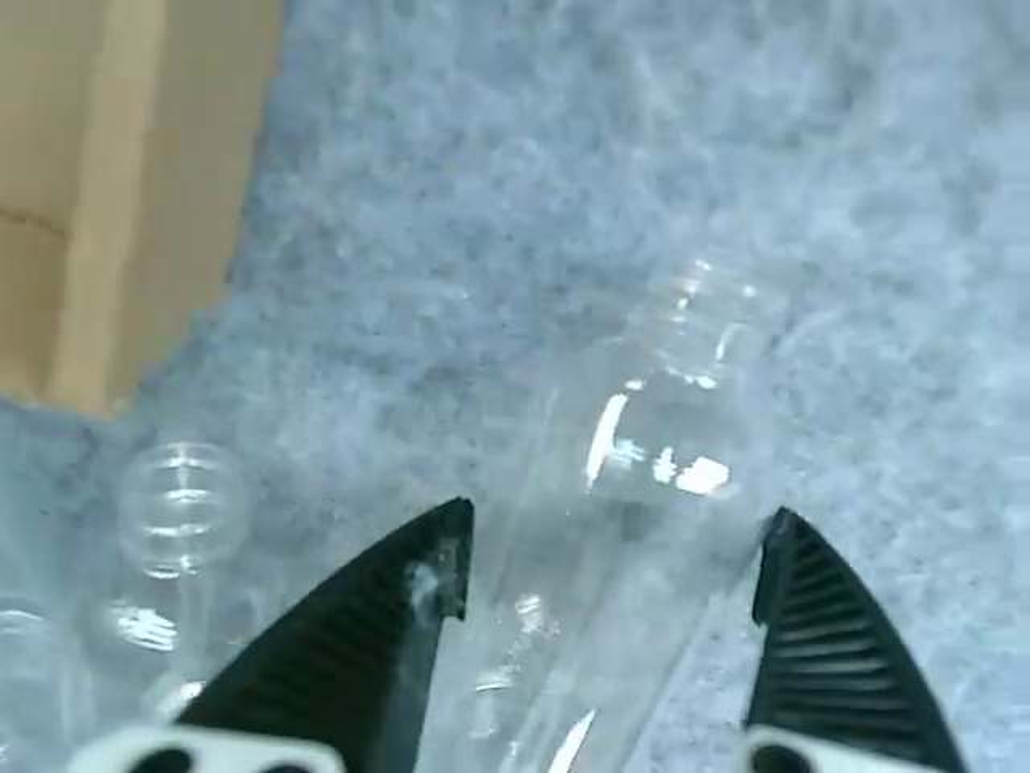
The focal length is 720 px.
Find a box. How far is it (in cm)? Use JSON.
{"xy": [131, 97], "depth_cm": 7.0}
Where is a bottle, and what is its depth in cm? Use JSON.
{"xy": [641, 506], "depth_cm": 14.0}
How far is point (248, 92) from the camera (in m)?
0.099
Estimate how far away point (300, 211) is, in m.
0.117
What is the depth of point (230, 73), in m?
0.090
